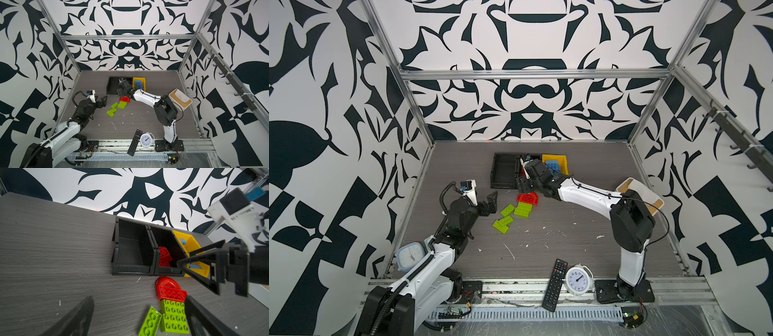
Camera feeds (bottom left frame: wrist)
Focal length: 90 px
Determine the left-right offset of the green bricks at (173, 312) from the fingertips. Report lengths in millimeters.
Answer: Right: 93 mm
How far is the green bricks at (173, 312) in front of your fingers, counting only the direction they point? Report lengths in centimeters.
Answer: Approximately 8 cm
